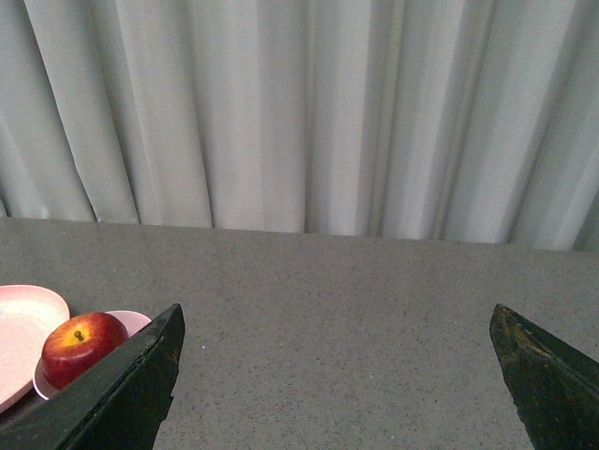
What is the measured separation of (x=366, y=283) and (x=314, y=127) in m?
0.272

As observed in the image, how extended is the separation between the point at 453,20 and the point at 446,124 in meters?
0.146

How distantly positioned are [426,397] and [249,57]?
19.61 inches

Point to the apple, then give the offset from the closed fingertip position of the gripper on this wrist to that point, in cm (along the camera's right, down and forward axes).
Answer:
(80, 345), offset (-21.8, 8.8, 25.2)

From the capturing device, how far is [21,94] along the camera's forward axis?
0.581m

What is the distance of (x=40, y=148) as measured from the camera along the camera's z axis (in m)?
0.632

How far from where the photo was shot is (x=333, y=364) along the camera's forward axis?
0.439m

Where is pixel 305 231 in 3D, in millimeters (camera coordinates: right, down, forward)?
(11, 3, 737)

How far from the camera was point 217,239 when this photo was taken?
0.671 m

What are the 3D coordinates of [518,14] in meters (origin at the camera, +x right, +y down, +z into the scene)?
(0.309, -0.303, 0.520)

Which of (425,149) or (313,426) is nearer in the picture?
(313,426)

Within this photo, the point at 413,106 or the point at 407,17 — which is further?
the point at 413,106

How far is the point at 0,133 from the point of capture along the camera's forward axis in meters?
0.633

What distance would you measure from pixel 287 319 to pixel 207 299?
12.3cm

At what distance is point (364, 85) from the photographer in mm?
552

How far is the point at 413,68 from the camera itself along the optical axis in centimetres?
57.0

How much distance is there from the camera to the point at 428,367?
1.427 feet

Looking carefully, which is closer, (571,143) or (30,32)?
(30,32)
